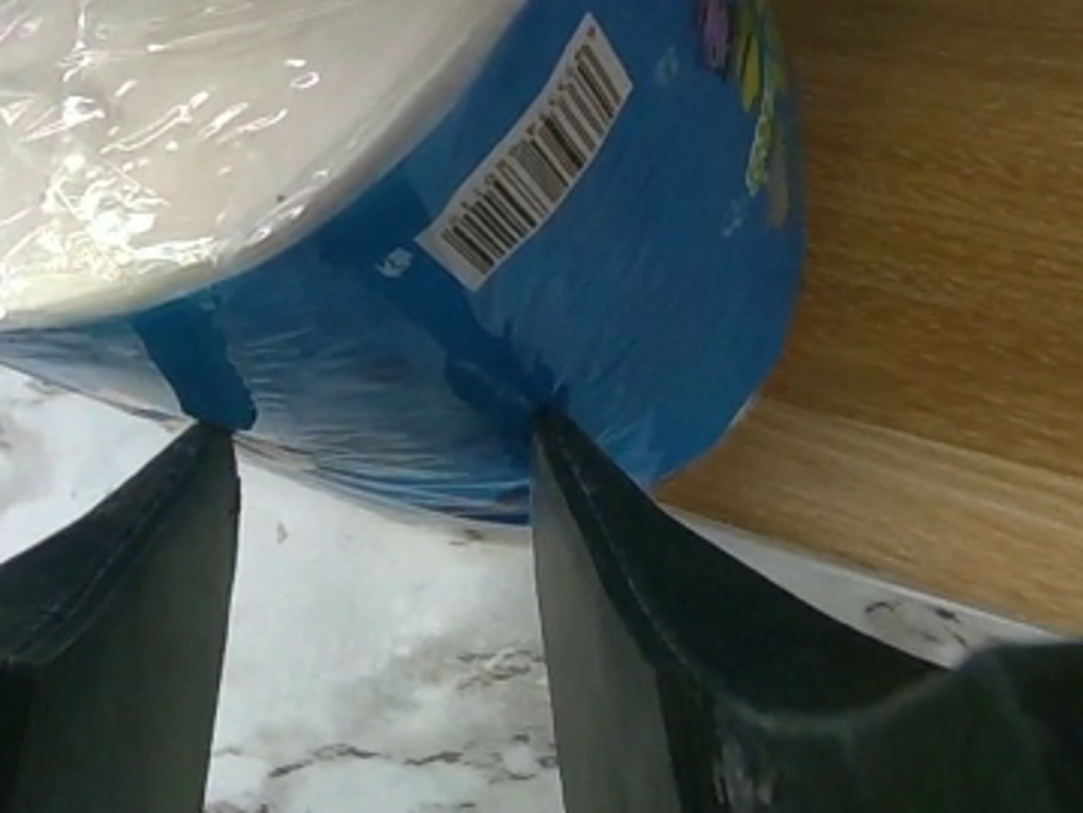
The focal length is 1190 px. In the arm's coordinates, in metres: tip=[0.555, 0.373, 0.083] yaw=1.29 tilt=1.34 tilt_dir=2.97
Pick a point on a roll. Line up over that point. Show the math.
Roll: at (263, 43)
Spot straight below the gripper: (381, 448)
Error right in the picture ≈ 0.020 m (measured parallel to the ground, though from here the point appears left of the landing spot)
Error up in the picture ≈ 0.017 m
Picture right, in the arm's axes = (cos(yaw), sin(yaw)) = (cos(1.29), sin(1.29)) = (0.277, 0.961)
Picture up, in the arm's axes = (-sin(yaw), cos(yaw)) = (-0.961, 0.277)
Move = error right · picture right + error up · picture up = 0.020 · (0.277, 0.961) + 0.017 · (-0.961, 0.277) = (-0.011, 0.024) m
Target = tip + move = (0.555, 0.373) + (-0.011, 0.024) = (0.544, 0.397) m
Distance to move = √((-0.011)² + 0.024²) = 0.026 m
Lined up to begin with (within 0.02 m)? 0.026 ≥ 0.02, so no
